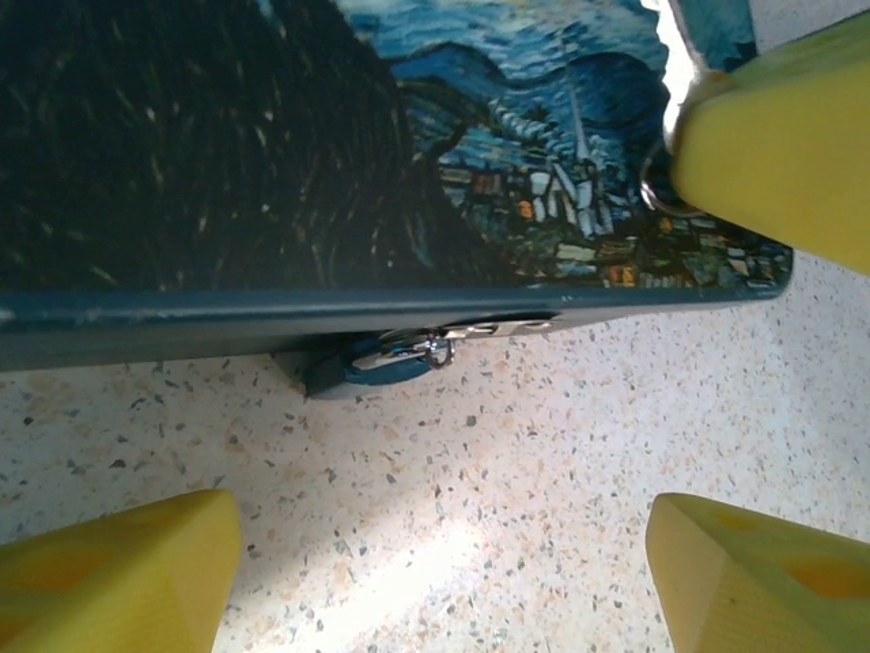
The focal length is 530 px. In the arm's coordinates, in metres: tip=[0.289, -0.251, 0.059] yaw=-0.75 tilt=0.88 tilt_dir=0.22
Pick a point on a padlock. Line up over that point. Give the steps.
Padlock: at (347, 372)
Spot straight below the gripper: (334, 497)
Gap right in the picture ≈ -0.008 m (as if seen from straight overhead; perspective puts the point's pixel right of the landing spot)
Gap up in the picture ≈ 0.028 m
Picture right, in the arm's axes = (cos(yaw), sin(yaw)) = (cos(-0.75), sin(-0.75)) = (0.732, -0.682)
Picture up, in the arm's axes = (-sin(yaw), cos(yaw)) = (0.682, 0.732)
Move = gap right · picture right + gap up · picture up = -0.008 · (0.732, -0.682) + 0.028 · (0.682, 0.732) = (0.013, 0.026) m
Goal = tip + move = (0.289, -0.251) + (0.013, 0.026) = (0.302, -0.225) m
Length of the move = √(0.013² + 0.026²) = 0.029 m
Lined up before moving (within 0.02 m)? 0.029 ≥ 0.02, so no
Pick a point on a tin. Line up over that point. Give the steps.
Tin: at (205, 163)
Spot straight below the gripper: (334, 497)
Gap right in the picture ≈ -0.048 m
Gap up in the picture ≈ 0.041 m
Picture right, in the arm's axes = (cos(yaw), sin(yaw)) = (cos(-0.75), sin(-0.75)) = (0.732, -0.682)
Picture up, in the arm's axes = (-sin(yaw), cos(yaw)) = (0.682, 0.732)
Move = gap right · picture right + gap up · picture up = -0.048 · (0.732, -0.682) + 0.041 · (0.682, 0.732) = (-0.007, 0.063) m
Goal = tip + move = (0.289, -0.251) + (-0.007, 0.063) = (0.282, -0.188) m
Length of the move = √((-0.007)² + 0.063²) = 0.063 m
Lined up before moving (within 0.02 m)? 0.063 ≥ 0.02, so no
